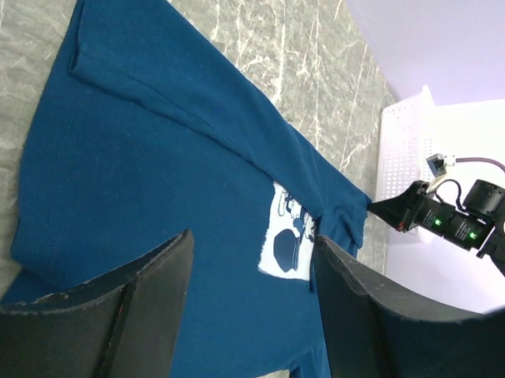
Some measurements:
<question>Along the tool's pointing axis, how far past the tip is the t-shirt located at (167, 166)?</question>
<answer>117 mm.</answer>
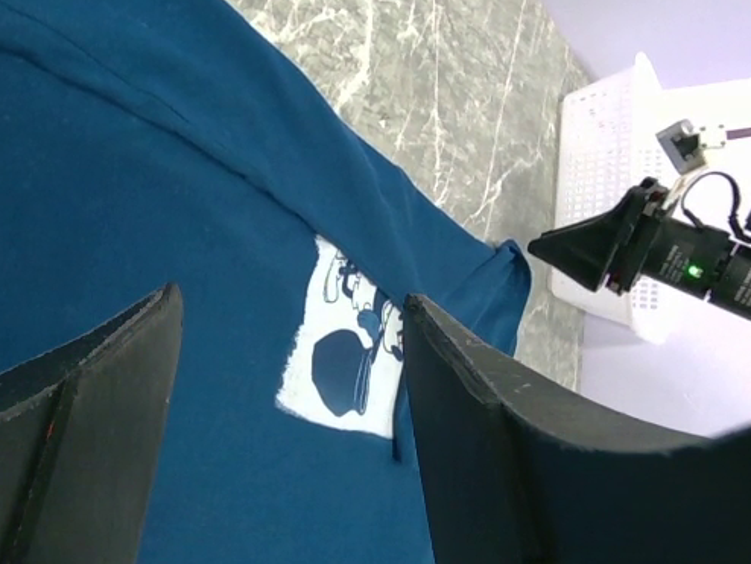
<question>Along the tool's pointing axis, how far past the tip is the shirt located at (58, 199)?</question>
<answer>90 mm.</answer>
